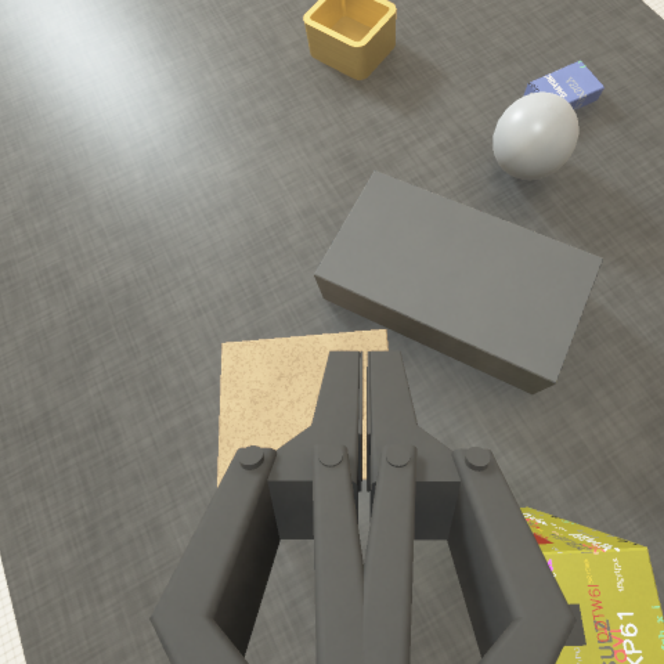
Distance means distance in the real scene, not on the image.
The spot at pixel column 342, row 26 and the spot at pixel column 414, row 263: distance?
Approximately 12.2 inches
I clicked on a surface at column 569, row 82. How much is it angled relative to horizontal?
Approximately 0°
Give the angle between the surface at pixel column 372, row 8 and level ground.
Approximately 89°
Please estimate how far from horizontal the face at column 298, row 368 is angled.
Approximately 0°
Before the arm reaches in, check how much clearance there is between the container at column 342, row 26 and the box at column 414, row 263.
Approximately 5.9 inches
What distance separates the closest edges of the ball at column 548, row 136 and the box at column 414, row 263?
Approximately 2.4 inches
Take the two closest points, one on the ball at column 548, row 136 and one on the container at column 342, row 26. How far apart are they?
Approximately 5.9 inches
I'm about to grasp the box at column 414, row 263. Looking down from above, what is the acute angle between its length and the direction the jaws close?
Approximately 26°
